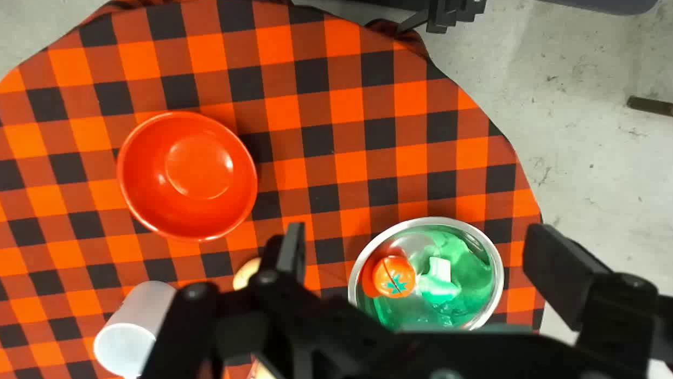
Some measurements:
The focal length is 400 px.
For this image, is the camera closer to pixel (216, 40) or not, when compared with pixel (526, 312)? yep
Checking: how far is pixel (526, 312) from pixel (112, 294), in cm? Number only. 63.1
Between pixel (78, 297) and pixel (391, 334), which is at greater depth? pixel (78, 297)
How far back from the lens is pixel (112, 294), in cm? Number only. 59.4
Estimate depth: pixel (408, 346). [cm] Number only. 8.4
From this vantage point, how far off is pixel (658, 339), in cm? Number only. 11.3
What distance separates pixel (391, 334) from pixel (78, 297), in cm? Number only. 65.5
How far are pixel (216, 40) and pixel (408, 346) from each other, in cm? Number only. 48.1
